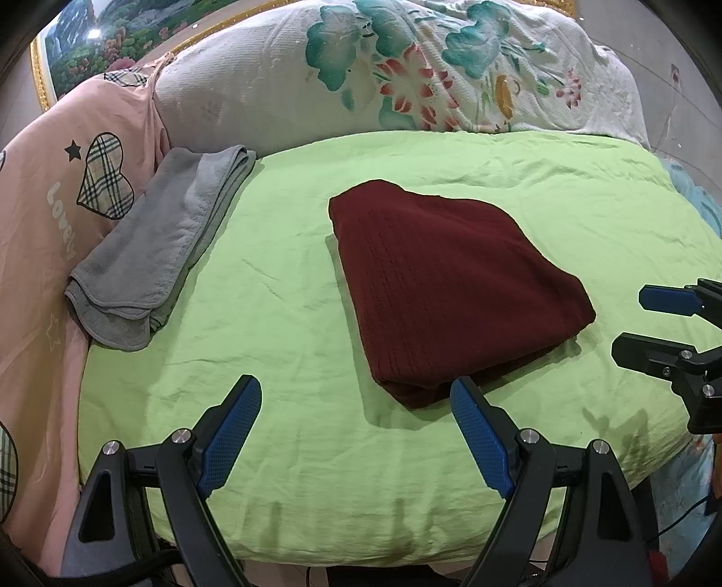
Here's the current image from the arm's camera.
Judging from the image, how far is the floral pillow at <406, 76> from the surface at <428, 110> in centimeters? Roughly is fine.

approx 11 cm

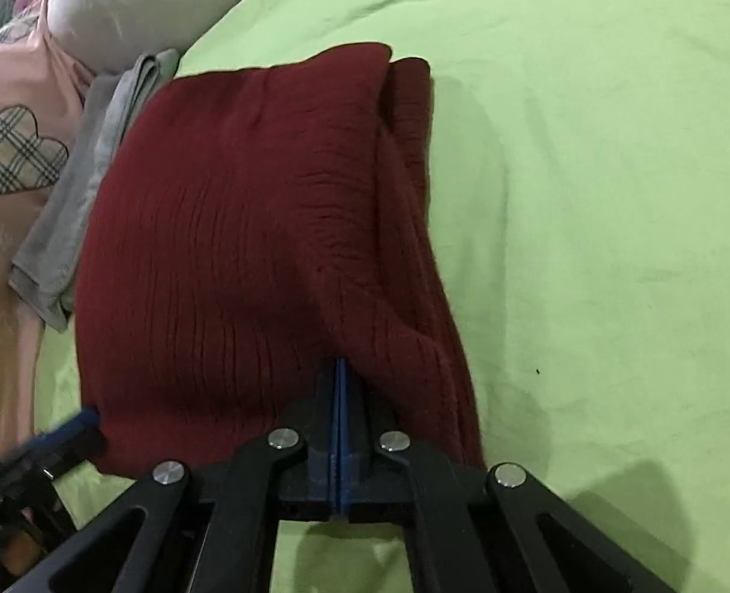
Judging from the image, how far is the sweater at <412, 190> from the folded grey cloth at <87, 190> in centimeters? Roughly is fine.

approx 52 cm

